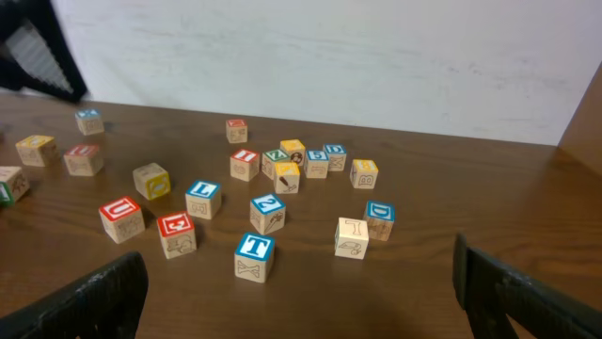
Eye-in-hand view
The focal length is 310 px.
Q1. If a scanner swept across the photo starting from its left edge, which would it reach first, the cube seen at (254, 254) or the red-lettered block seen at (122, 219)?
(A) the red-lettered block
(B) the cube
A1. (A) the red-lettered block

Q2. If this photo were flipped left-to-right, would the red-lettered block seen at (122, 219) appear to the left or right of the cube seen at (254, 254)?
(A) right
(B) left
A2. (A) right

